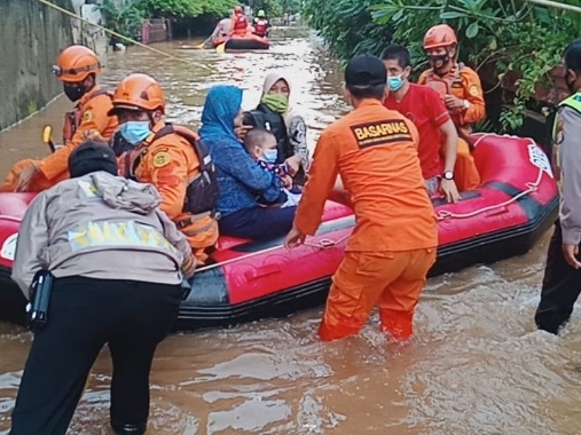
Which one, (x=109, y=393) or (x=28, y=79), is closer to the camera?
(x=109, y=393)

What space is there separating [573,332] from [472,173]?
2019mm

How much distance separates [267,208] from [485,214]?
1542 mm

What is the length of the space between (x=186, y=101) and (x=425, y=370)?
31.3ft

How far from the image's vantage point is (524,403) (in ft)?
11.6

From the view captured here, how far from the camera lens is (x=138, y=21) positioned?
23887mm

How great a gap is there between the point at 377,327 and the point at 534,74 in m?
3.62

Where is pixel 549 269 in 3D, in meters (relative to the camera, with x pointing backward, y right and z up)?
(-3.98, 1.29, -0.26)

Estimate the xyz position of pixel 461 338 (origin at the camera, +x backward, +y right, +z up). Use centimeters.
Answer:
(-425, 90, -64)

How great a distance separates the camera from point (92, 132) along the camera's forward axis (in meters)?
4.88

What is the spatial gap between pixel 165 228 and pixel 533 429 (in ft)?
5.65

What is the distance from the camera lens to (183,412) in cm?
354

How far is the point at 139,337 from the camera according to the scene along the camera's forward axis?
290cm

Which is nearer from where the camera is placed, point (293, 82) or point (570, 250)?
point (570, 250)

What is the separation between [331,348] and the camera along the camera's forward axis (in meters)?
4.12

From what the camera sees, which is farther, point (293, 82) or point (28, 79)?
point (293, 82)

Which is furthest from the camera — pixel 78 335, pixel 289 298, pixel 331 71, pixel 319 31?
pixel 331 71

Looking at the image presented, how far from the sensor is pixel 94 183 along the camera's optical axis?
292 cm

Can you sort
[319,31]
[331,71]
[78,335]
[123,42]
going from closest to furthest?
[78,335], [319,31], [331,71], [123,42]

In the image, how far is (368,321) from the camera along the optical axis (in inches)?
177

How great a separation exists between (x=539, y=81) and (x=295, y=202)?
334 centimetres

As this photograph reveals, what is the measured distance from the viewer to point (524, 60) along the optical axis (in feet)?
24.0

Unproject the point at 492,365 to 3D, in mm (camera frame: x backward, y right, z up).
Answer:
(-3897, 979, -720)
